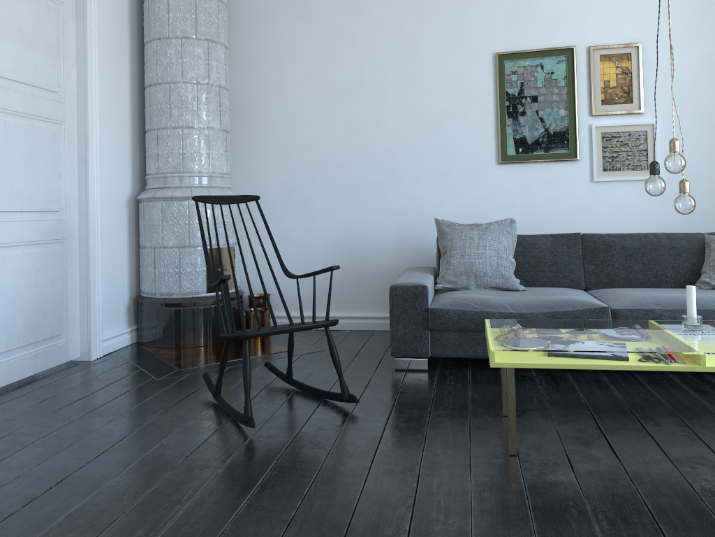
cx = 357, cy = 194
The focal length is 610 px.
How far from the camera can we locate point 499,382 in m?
3.16

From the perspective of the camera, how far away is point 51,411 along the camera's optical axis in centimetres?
287

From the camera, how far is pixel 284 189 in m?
4.77

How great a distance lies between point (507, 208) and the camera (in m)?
4.47

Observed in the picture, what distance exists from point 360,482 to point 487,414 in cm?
84

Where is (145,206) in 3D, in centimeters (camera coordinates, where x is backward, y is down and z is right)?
(-430, 8, -148)

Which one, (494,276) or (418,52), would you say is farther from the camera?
(418,52)

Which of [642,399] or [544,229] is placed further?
[544,229]

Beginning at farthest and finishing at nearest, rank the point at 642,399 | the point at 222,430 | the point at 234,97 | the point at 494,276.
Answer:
the point at 234,97, the point at 494,276, the point at 642,399, the point at 222,430

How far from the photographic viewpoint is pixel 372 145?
4655 millimetres

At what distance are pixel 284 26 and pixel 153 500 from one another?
364 cm

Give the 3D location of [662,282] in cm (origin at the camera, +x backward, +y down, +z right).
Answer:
(-385, 54, 191)

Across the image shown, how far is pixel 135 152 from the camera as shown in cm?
449

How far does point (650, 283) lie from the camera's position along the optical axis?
3.87 metres

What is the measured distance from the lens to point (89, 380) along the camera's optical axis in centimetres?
339

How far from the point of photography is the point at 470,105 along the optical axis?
178 inches

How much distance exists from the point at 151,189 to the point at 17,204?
1.05 meters

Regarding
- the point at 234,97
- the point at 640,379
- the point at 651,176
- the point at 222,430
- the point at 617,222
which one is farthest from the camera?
the point at 234,97

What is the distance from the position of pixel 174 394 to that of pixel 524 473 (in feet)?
5.92

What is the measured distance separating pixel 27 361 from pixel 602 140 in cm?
392

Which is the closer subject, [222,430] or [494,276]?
[222,430]

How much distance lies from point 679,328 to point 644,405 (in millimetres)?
7061

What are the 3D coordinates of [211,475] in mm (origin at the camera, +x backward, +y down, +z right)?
(-2132, 969, -507)
